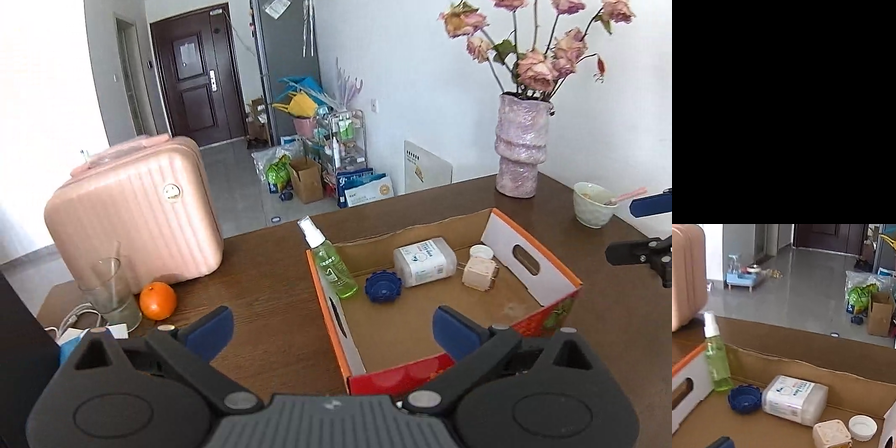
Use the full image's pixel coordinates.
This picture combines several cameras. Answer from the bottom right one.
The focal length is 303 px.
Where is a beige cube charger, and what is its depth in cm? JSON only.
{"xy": [833, 440], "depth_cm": 38.6}
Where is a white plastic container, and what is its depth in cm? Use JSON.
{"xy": [794, 400], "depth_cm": 42.7}
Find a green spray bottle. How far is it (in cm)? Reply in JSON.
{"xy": [716, 358], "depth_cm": 46.2}
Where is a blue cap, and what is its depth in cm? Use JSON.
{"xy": [744, 398], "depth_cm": 45.7}
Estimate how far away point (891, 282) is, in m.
2.625
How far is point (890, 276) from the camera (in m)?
2.735
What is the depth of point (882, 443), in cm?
41.6
